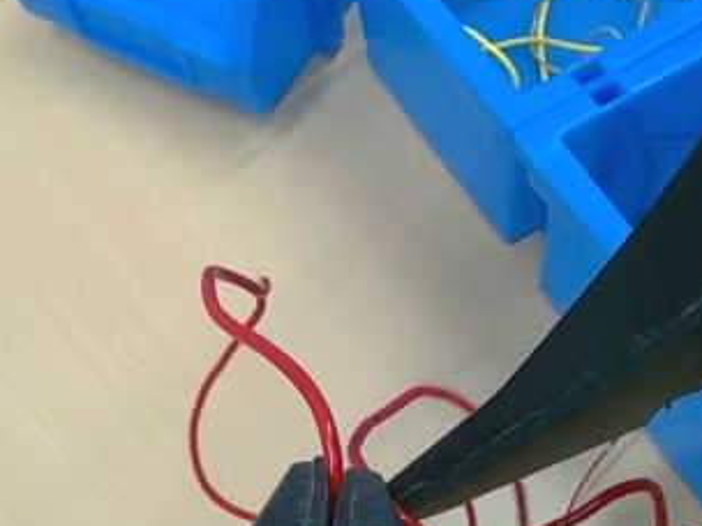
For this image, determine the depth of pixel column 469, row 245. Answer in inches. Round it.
17 inches.
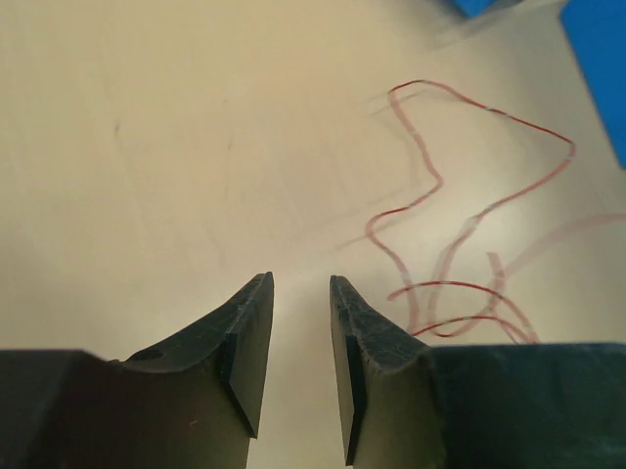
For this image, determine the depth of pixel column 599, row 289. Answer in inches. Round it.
10 inches.
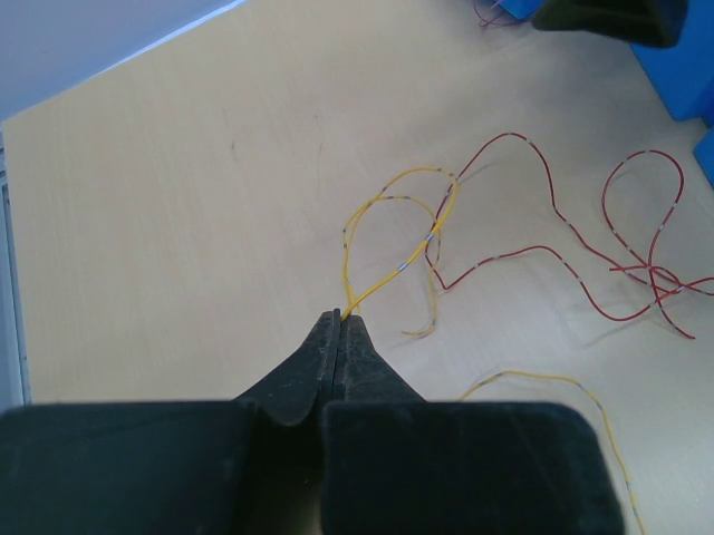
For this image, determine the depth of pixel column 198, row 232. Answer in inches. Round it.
14 inches.
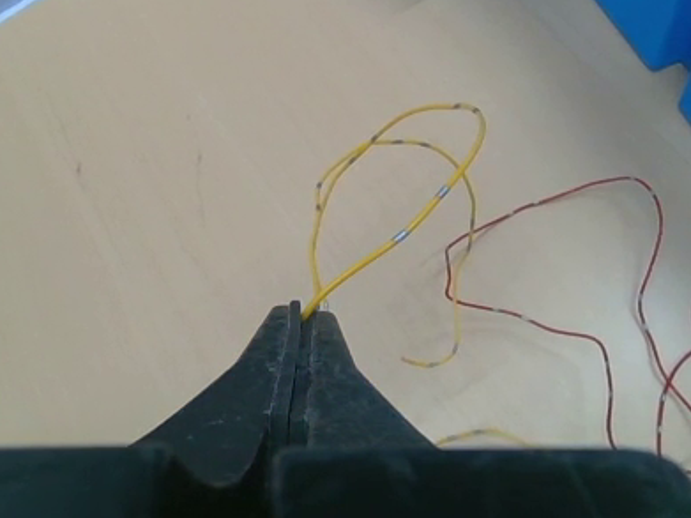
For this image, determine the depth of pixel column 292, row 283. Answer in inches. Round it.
15 inches.
